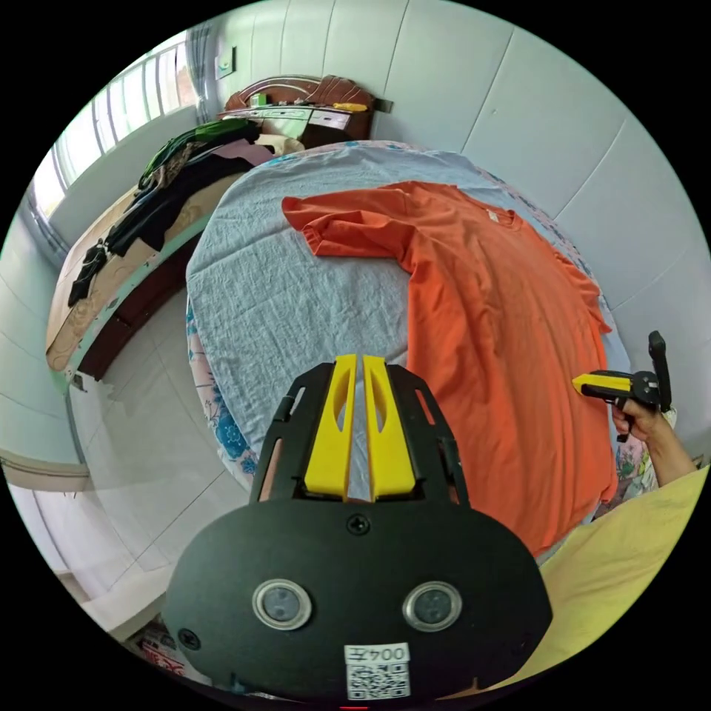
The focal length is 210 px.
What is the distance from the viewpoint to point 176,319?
1.293 metres

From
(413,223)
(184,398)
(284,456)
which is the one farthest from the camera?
(184,398)

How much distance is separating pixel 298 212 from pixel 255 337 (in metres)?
0.254

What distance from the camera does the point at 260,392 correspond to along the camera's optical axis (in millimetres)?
254

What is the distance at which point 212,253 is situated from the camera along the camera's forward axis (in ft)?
1.033

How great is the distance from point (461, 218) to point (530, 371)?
41.3cm

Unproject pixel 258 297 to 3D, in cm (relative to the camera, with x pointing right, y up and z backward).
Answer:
(-15.8, 10.2, -30.0)

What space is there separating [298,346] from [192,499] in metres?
1.519

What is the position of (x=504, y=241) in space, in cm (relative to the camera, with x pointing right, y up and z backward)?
(41.9, 34.4, -45.3)

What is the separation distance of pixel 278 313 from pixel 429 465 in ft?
0.957

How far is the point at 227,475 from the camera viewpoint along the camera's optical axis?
1034 millimetres

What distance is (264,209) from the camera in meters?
0.376

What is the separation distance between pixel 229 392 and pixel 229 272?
0.703 ft

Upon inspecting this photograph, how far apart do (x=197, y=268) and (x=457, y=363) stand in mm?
485

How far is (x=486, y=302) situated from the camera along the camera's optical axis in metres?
0.332

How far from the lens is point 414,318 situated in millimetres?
313

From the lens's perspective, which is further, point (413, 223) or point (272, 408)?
point (413, 223)

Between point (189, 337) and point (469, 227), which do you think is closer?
point (189, 337)

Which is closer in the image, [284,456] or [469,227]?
[284,456]

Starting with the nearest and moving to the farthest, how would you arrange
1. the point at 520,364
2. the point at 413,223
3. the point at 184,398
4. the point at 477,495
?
1. the point at 477,495
2. the point at 520,364
3. the point at 413,223
4. the point at 184,398

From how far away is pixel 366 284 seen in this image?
0.333 metres

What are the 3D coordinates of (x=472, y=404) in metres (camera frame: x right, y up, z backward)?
(0.172, -0.064, -0.287)

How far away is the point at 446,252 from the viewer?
348mm
